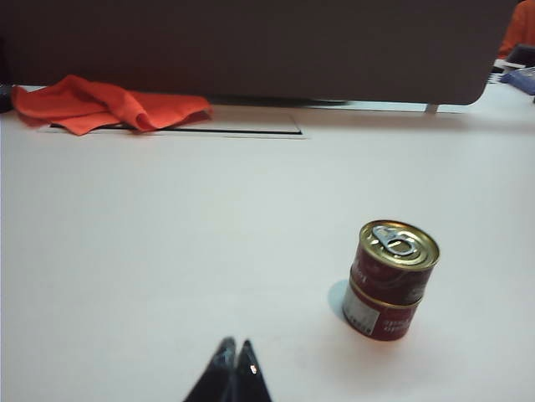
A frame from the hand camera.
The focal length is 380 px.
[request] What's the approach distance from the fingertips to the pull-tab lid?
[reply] Approx. 14.2 cm
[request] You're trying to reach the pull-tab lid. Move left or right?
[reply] Right
